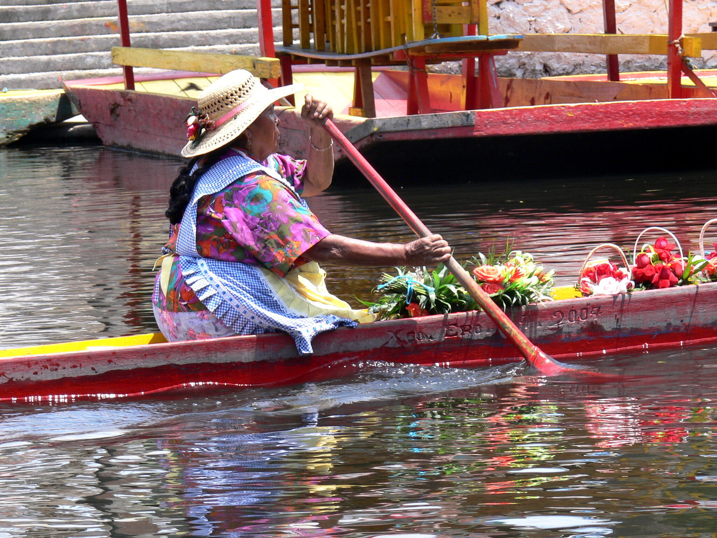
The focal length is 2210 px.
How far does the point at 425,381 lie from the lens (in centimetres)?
827

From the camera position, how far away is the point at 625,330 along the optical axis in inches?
353

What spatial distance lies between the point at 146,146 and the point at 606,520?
64.3 ft

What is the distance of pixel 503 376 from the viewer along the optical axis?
27.5 feet

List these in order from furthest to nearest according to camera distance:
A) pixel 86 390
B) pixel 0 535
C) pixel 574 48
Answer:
pixel 574 48 → pixel 86 390 → pixel 0 535

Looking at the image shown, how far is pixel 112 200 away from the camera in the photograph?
60.0 feet

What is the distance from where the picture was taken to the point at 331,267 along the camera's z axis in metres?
12.5

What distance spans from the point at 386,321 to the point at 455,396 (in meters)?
0.64

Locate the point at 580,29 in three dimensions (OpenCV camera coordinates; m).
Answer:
(2.71, -2.92, 26.84)

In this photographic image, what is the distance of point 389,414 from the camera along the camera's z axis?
24.6 feet

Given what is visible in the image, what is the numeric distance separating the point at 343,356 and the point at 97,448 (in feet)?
5.49

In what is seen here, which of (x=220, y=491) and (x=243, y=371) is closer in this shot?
(x=220, y=491)

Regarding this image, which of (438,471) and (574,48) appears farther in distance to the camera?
(574,48)

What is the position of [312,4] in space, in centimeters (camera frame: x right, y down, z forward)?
(-45, -256, 2134)

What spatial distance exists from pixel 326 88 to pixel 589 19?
3482 mm

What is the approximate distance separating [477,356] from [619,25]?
18.8m

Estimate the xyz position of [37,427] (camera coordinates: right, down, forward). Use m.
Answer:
(-1.07, 0.53, 7.37)

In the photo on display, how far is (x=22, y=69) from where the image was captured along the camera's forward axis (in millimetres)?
28812

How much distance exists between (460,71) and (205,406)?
2073cm

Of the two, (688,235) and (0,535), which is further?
(688,235)

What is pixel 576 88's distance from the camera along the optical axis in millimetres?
22500

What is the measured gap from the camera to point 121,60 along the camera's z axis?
2316cm

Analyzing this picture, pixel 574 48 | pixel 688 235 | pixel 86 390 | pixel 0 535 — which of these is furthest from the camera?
pixel 574 48
